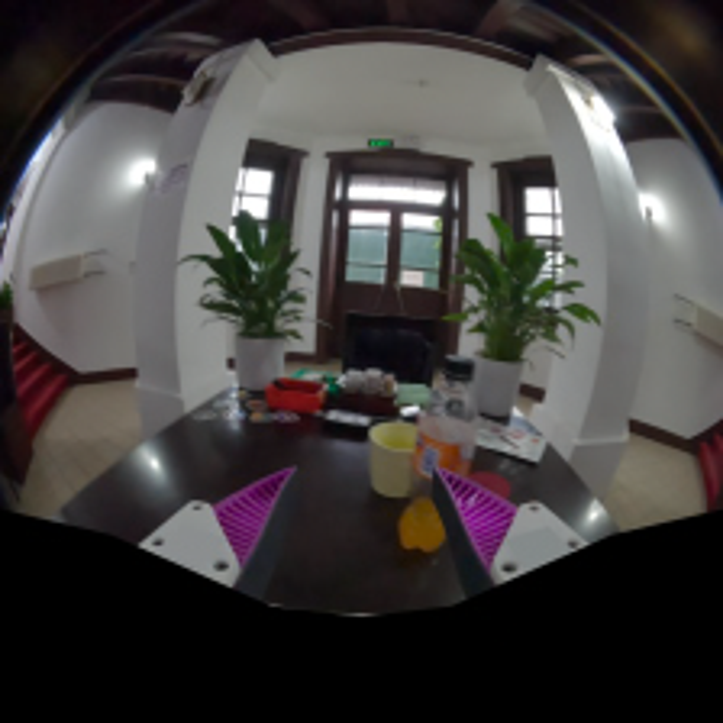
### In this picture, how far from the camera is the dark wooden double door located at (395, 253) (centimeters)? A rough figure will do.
381 cm

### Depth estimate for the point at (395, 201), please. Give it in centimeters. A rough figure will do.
355 cm

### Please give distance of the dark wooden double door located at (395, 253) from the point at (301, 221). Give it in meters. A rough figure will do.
1.39 m

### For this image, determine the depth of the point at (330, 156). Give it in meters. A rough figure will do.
3.02 m

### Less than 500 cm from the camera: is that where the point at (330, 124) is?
Yes

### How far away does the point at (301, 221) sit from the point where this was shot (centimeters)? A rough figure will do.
337 cm

